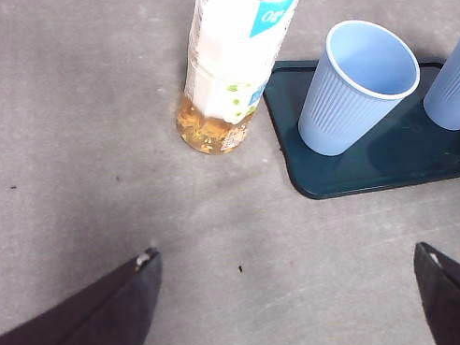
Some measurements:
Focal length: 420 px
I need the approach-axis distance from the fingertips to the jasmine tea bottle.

162 millimeters

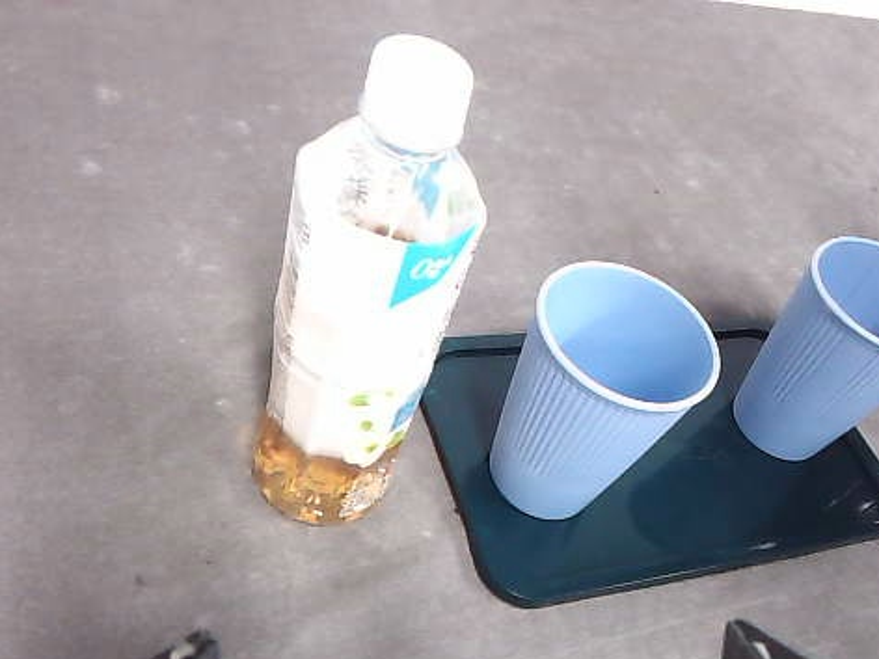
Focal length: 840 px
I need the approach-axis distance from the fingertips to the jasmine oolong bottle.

162 millimeters

